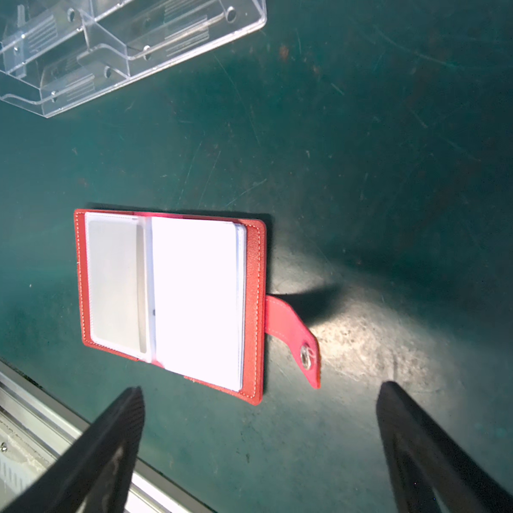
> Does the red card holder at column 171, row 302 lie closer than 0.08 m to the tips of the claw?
no
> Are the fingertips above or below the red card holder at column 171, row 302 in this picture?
below
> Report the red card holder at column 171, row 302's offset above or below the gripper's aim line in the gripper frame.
down 0.028 m
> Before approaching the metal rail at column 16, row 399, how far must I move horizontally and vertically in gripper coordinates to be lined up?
left 0.257 m, then down 0.193 m
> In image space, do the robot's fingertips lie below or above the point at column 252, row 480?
above
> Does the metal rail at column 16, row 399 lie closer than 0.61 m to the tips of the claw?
yes
